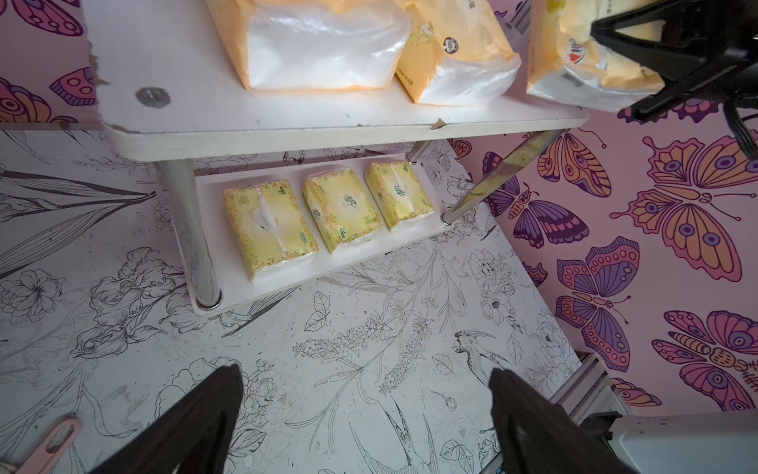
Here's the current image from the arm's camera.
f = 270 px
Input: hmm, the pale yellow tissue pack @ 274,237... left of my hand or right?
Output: That's left.
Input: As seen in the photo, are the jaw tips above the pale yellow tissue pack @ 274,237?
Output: No.
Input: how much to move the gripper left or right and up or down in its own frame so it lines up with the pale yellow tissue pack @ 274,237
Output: The gripper should go 0.122m left and 0.078m down.
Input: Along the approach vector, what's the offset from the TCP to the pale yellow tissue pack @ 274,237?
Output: About 0.250m, forward only.
